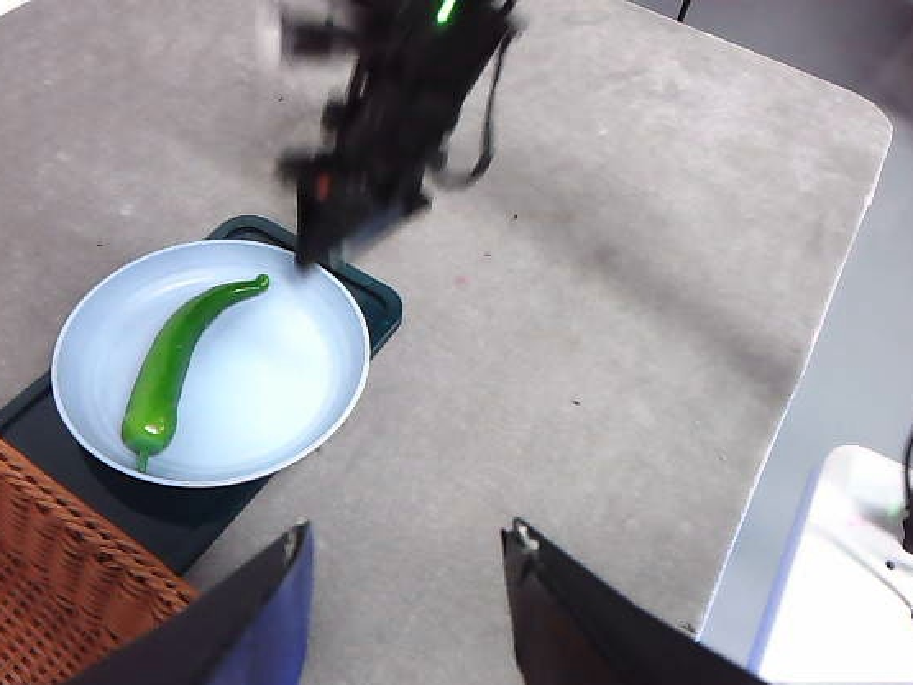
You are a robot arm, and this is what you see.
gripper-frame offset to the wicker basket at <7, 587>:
22 cm left / 17 cm down / 24 cm forward.
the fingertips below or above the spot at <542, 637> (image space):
Above.
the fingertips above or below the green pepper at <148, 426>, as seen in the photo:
Below.
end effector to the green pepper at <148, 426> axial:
30 cm.
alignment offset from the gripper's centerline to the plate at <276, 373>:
9 cm left / 10 cm down.
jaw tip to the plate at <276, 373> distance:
40 cm.
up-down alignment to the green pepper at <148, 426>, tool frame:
10 cm down.
